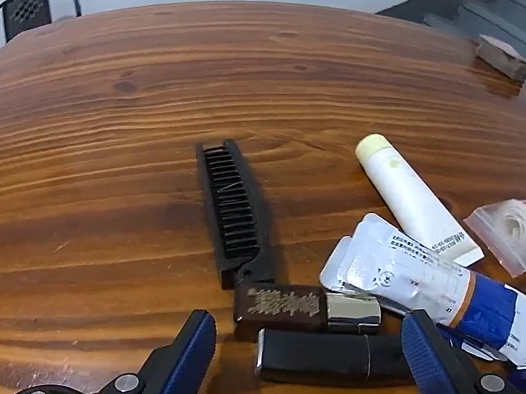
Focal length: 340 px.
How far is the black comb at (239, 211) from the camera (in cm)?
16.4
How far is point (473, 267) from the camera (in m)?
0.179
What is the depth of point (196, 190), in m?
0.185
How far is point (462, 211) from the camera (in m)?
0.211
